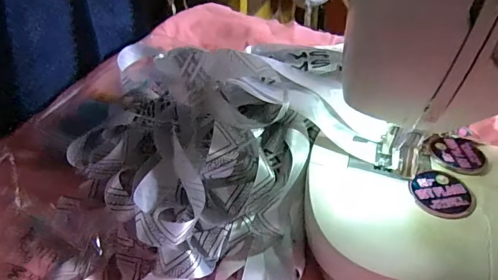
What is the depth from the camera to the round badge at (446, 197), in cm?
33.3
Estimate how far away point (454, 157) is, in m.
0.36
